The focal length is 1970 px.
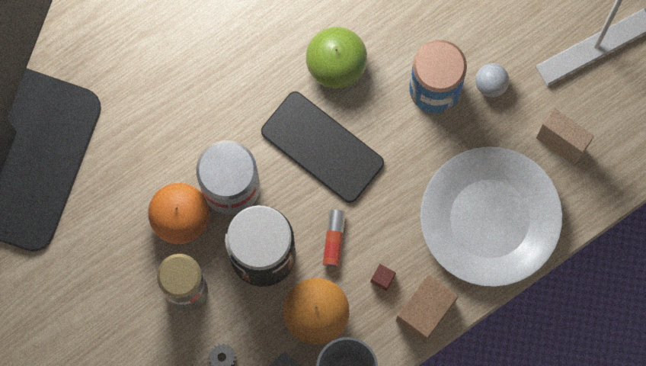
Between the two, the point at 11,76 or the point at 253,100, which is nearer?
the point at 11,76

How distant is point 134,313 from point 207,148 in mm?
237

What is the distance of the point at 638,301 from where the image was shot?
10.514ft

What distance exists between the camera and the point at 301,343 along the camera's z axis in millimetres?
2459

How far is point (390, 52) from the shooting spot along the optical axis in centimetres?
253.0

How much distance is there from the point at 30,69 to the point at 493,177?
60.5 cm

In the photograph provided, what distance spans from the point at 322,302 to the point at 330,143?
8.72 inches

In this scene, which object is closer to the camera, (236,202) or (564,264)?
(236,202)

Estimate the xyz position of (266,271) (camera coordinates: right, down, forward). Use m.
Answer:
(-0.068, 0.105, 2.357)

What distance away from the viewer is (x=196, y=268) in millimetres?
2343

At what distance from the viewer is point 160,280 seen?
7.678ft

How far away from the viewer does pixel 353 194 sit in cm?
248.7

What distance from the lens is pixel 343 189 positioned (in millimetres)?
2488

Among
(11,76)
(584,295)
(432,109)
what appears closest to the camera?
(11,76)

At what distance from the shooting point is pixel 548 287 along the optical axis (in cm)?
321.0

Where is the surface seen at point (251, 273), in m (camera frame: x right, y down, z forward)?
(-0.086, 0.108, 2.364)

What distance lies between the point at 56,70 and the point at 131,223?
0.223 meters
